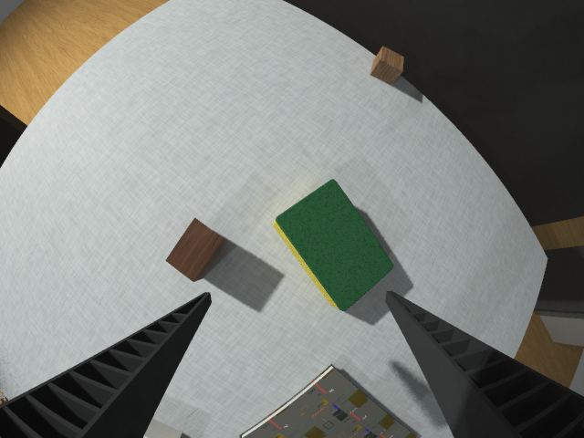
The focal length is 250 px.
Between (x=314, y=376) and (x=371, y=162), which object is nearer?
(x=314, y=376)

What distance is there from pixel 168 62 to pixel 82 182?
0.658ft

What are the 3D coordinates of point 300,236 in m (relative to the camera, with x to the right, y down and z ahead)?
(0.008, 0.016, 0.232)

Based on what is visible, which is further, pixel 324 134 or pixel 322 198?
pixel 324 134

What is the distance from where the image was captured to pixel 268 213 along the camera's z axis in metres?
0.269

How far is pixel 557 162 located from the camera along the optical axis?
29.8cm

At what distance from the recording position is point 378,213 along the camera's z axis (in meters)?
0.290

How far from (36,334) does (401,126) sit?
1.963 ft

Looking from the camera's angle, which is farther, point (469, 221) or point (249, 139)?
point (469, 221)

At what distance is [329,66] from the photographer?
0.318 m

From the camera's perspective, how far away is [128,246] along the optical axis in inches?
9.31

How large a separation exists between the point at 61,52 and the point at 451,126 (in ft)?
7.401

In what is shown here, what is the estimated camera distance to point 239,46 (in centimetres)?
30.1

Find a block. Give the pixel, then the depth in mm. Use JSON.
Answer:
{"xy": [196, 251], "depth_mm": 207}

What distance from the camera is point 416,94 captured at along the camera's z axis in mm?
339

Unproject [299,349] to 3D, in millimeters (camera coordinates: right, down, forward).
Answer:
(8, 142, 250)

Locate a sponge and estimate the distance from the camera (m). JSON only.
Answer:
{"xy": [333, 245], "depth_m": 0.236}

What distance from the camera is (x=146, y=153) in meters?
0.256

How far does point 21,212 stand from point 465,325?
0.671 meters
